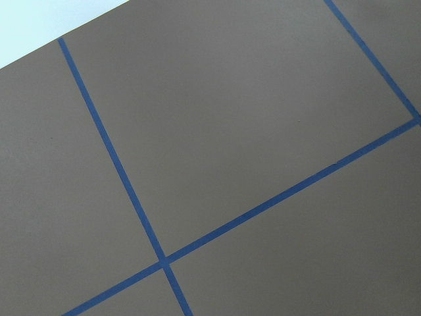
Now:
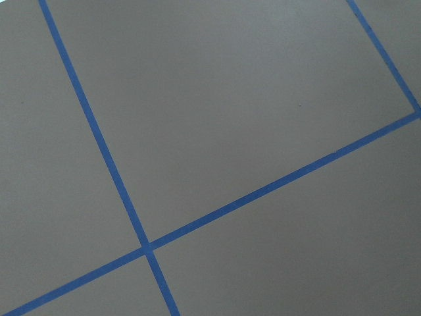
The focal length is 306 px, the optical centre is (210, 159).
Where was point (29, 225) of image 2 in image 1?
[59, 245]
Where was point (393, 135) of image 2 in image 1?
[394, 143]
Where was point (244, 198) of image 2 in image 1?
[251, 211]
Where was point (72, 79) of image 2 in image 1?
[91, 113]
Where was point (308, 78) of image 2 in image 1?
[306, 94]
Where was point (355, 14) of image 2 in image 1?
[348, 31]
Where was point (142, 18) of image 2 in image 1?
[151, 53]
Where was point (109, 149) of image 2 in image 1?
[126, 172]
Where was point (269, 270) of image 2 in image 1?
[279, 279]
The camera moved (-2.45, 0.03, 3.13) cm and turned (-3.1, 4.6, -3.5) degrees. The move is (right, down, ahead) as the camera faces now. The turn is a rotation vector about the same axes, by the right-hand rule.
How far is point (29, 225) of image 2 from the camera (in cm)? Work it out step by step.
Same point in image 1: (59, 245)
Lens distortion: small
Corrected for the turn = (59, 245) rotated by (3.1, -4.6, 3.5) degrees = (25, 220)
Disparity in y = 220 - 225 = -5 px, too small to triangulate
Depth ≈ 37.7 cm
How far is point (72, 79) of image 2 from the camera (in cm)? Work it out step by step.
Same point in image 1: (91, 113)
Lens distortion: small
Corrected for the turn = (91, 113) rotated by (3.1, -4.6, 3.5) degrees = (64, 86)
Disparity in x = 64 - 72 = -8 px, too small to triangulate
Depth ≈ 41.2 cm
